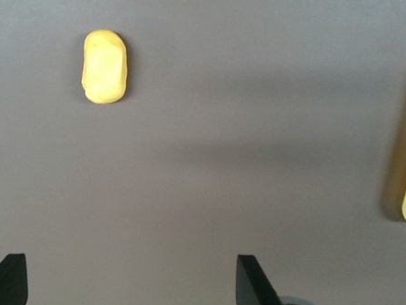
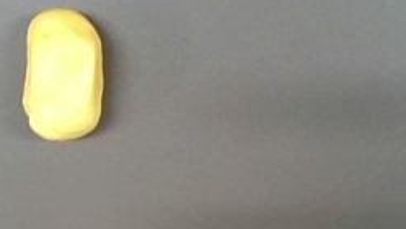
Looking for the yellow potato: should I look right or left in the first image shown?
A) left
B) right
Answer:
A
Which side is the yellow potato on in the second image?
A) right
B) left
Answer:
B
